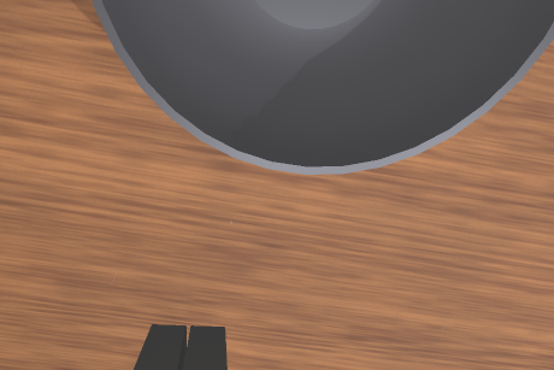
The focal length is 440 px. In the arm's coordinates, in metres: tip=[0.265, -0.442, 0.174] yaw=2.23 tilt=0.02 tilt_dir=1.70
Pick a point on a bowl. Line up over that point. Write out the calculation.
Bowl: pixel (333, 16)
Where the gripper would land: (215, 154)
Gap right in the picture ≈ 0.046 m
Gap up in the picture ≈ 0.061 m
Picture right, in the arm's axes = (cos(yaw), sin(yaw)) = (cos(2.23), sin(2.23)) = (-0.612, 0.790)
Picture up, in the arm's axes = (-sin(yaw), cos(yaw)) = (-0.790, -0.612)
Move = gap right × picture right + gap up × picture up = 0.046 × (-0.612, 0.790) + 0.061 × (-0.790, -0.612) = (-0.076, -0.001) m
Target = tip + move = (0.265, -0.442) + (-0.076, -0.001) = (0.189, -0.443) m
Length of the move = √((-0.076)² + (-0.001)²) = 0.076 m
Lined up before moving (within 0.02 m)? 0.076 ≥ 0.02, so no
